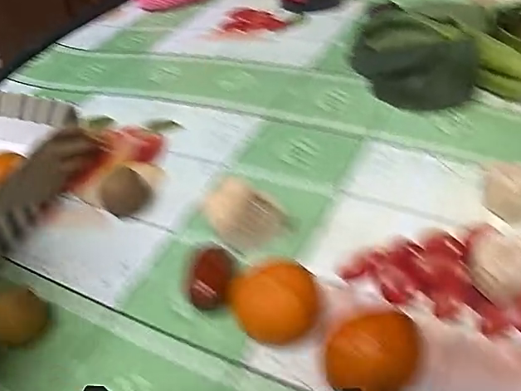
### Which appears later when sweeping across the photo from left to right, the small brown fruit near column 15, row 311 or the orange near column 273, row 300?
The orange.

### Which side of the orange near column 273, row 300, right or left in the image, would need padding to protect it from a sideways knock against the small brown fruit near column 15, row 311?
Left.

